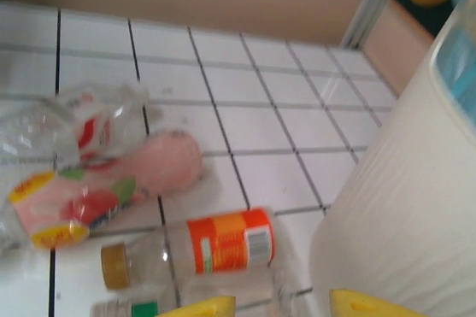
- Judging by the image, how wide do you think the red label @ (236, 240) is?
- 2.0 inches
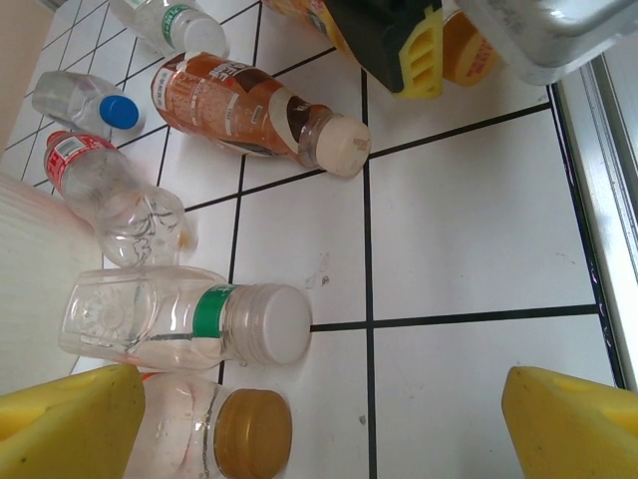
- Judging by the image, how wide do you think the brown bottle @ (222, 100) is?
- 1.9 inches
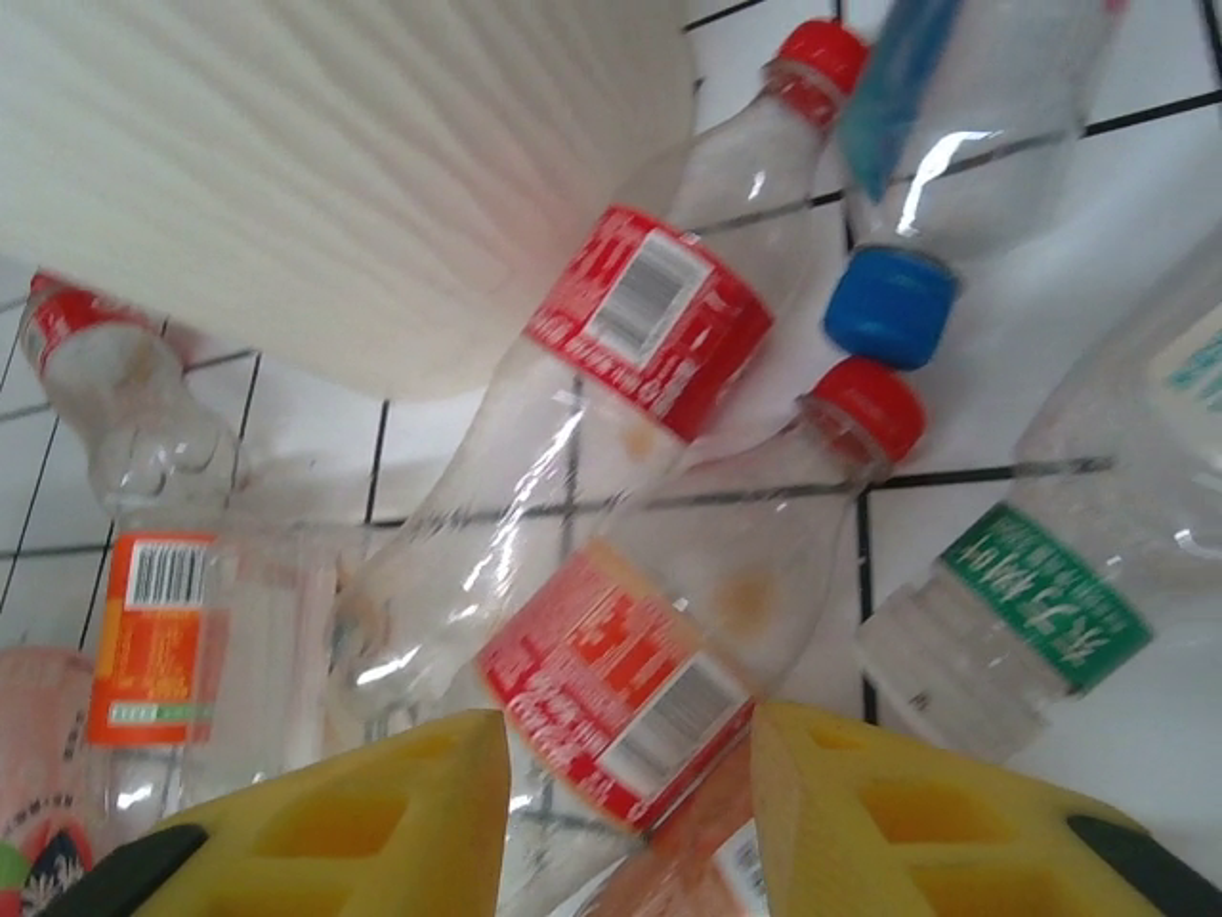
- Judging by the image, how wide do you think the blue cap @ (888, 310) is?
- 1.1 inches
